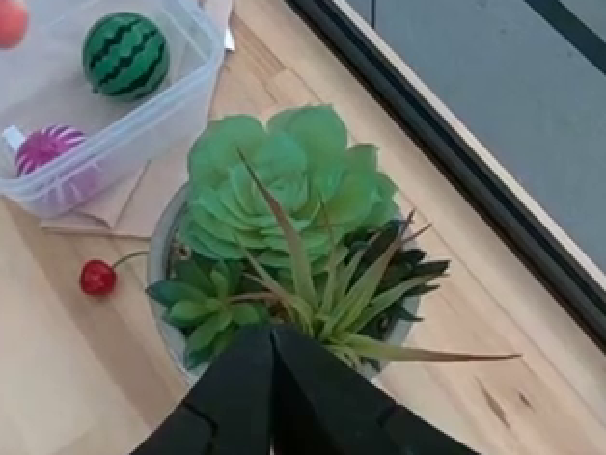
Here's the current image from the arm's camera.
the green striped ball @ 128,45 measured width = 5.7 cm
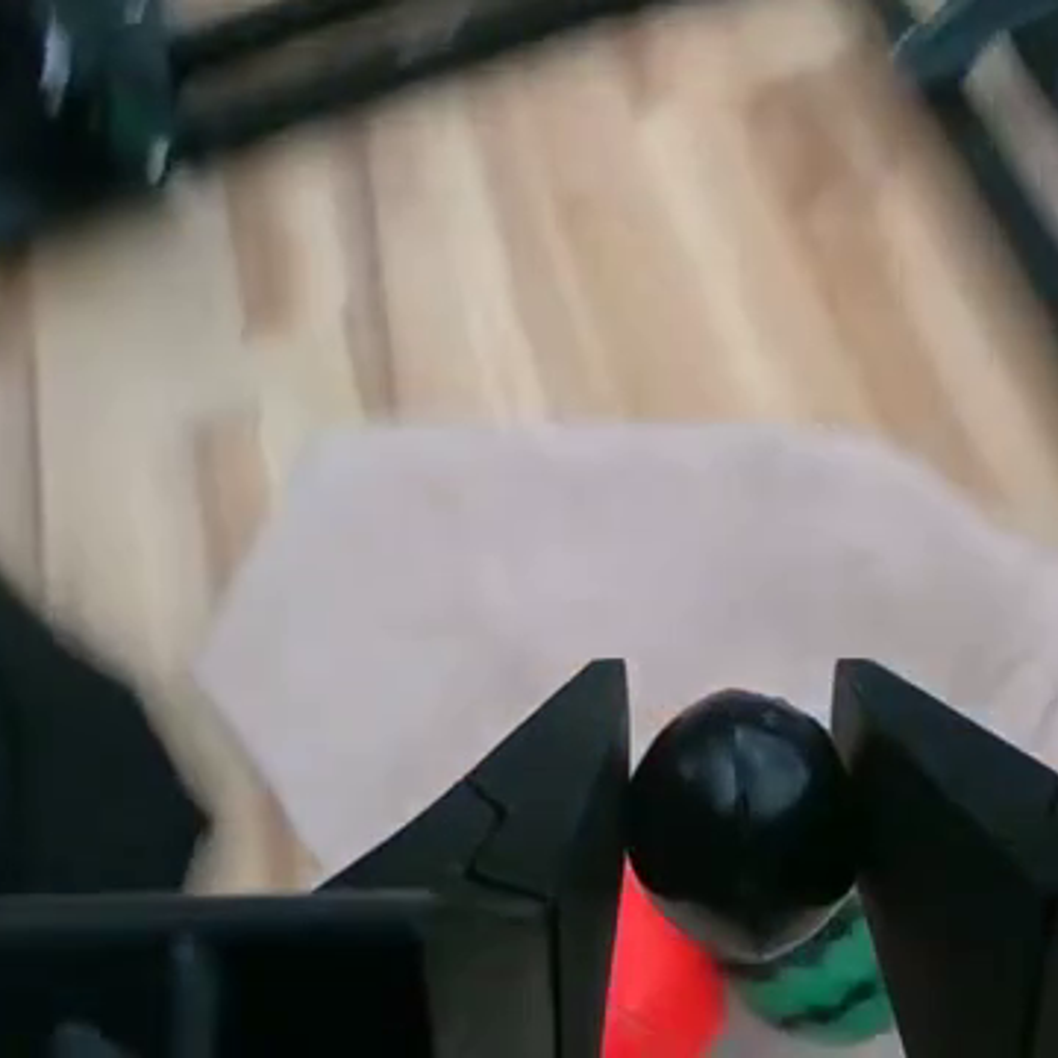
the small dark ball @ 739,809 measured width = 2.3 cm
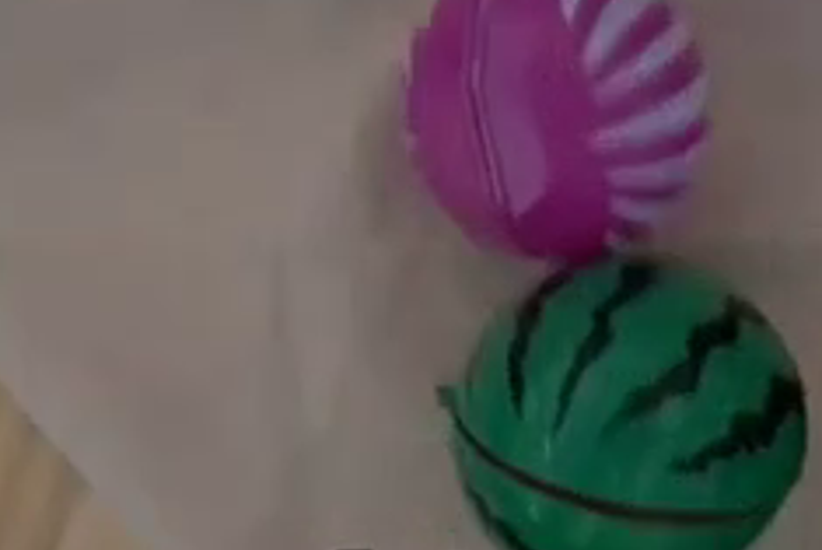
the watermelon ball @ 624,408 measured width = 5.9 cm
